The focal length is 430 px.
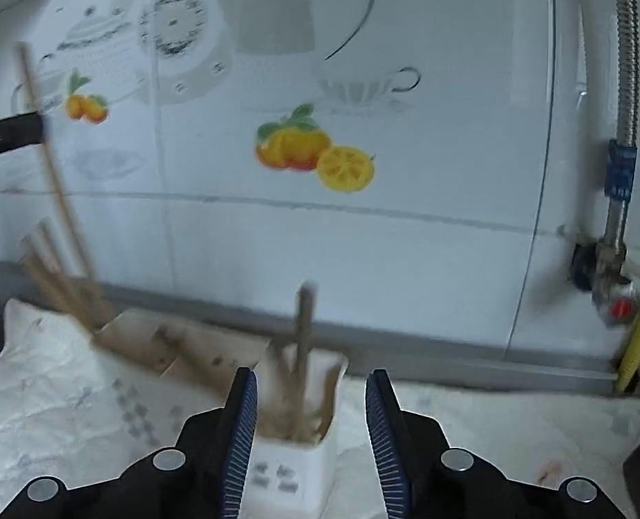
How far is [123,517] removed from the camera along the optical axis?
0.058 m

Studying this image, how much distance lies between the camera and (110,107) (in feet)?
1.194

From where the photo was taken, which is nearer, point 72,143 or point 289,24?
point 289,24

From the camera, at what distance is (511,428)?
333 mm

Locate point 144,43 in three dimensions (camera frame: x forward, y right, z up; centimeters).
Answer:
(32.9, -15.8, 19.9)

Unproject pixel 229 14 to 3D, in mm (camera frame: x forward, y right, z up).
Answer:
(301, -72, 201)

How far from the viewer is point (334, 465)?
1.092 ft

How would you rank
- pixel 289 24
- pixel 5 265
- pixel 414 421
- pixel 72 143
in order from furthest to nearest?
pixel 5 265, pixel 72 143, pixel 289 24, pixel 414 421

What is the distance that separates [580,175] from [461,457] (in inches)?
11.13

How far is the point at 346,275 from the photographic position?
14.45 inches

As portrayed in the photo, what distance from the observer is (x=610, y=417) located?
0.297 metres

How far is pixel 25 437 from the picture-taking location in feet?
1.152

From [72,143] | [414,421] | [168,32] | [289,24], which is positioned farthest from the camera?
[72,143]

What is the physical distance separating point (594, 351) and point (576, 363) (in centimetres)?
2.3

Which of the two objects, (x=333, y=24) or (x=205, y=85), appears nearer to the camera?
(x=333, y=24)

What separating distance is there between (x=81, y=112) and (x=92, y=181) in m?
0.076

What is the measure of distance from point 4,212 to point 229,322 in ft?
1.254

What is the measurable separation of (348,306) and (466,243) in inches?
4.69

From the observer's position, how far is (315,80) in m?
0.308

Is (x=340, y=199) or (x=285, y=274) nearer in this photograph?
(x=340, y=199)

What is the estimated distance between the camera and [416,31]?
0.273 m

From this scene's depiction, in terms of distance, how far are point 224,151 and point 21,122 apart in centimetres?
19.3

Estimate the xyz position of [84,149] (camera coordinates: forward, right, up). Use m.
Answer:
(0.391, -0.248, 0.119)
